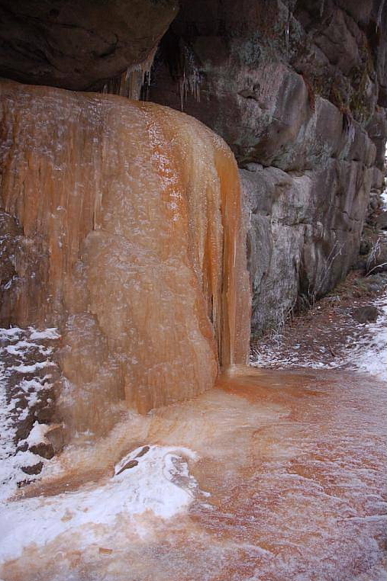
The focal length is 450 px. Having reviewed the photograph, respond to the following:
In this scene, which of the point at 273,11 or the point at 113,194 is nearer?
the point at 113,194

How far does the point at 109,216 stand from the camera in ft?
12.0

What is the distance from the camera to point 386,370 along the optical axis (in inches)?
218

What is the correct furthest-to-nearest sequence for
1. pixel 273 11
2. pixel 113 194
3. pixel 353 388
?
pixel 273 11 > pixel 353 388 > pixel 113 194

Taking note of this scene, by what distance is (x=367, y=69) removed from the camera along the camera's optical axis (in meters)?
8.37

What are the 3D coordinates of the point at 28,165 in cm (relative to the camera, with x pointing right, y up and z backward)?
(-122, 93, -333)

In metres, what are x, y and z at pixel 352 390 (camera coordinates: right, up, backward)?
(1.64, -1.03, -4.63)

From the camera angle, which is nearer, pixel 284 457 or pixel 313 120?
pixel 284 457

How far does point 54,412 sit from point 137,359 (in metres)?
0.78

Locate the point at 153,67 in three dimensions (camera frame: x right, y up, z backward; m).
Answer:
(-0.47, 2.63, -5.29)

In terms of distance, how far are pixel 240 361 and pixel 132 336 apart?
2.14 meters

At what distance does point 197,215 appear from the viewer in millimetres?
4404

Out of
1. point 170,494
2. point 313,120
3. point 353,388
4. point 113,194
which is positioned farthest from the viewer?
point 313,120

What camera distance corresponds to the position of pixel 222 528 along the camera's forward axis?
223 centimetres

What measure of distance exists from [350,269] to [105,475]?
8.13 m

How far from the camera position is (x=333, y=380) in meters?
5.10

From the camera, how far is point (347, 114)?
8123mm

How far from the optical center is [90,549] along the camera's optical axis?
6.91ft

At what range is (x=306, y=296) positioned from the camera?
8.17m

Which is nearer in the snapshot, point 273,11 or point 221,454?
point 221,454

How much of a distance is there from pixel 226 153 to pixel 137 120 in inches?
50.5

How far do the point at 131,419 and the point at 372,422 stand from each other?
1.88 meters

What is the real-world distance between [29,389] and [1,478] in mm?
595
